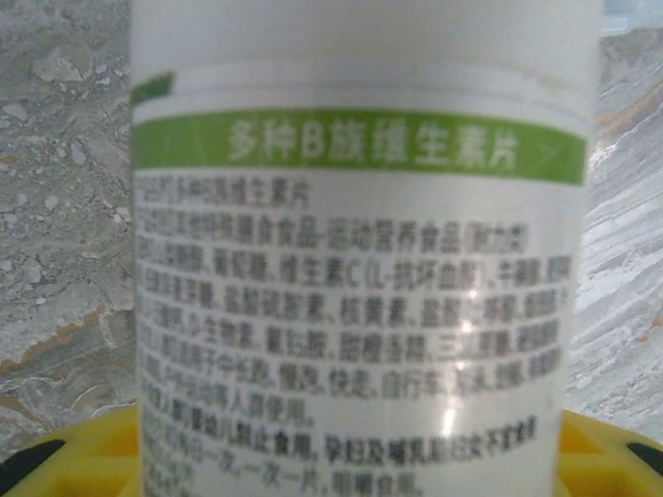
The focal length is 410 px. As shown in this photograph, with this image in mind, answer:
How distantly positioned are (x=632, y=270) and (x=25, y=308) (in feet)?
0.636

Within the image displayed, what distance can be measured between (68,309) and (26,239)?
0.92 inches

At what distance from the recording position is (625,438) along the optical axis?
63 millimetres

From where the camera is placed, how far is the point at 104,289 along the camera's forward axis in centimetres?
12.1

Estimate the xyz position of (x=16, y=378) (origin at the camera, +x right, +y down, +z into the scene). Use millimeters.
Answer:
(-102, 41, 128)

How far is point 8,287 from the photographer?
118mm

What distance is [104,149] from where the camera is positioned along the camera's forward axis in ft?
0.356

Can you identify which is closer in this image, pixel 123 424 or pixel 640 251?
pixel 123 424

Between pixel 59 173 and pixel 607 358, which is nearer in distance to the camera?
pixel 59 173

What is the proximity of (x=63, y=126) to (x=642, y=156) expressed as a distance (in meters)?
0.166

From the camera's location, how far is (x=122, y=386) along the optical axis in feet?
0.434

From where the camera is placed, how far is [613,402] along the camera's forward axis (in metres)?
0.153

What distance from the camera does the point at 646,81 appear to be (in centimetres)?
11.5

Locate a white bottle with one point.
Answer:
(363, 260)

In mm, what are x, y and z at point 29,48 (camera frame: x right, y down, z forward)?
(-76, -50, 99)

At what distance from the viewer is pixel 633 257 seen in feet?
0.438

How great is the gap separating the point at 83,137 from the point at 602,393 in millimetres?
193
